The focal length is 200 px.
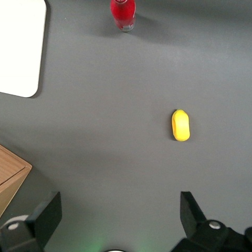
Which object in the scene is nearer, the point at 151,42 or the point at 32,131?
the point at 151,42

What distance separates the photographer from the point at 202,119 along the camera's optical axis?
1.829ft

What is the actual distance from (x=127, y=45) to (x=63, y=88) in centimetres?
20.8

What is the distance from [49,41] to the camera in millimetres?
533

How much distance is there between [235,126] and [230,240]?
0.537m

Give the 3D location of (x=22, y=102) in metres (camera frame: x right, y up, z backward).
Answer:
(-0.289, 0.065, -0.570)

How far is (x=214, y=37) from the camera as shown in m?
0.511

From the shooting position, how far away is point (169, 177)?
0.598 meters

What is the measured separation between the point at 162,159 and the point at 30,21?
51.3 centimetres

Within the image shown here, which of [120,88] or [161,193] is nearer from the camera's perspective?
[120,88]

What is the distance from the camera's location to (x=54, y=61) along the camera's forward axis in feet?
1.781

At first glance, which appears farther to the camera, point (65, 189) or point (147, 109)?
point (65, 189)

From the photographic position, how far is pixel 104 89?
0.552 m

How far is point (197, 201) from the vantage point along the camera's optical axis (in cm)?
61.0

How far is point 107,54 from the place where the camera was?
533 millimetres

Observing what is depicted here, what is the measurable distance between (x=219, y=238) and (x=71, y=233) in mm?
678

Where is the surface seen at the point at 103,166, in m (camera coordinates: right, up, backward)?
(-0.067, -0.119, -0.599)
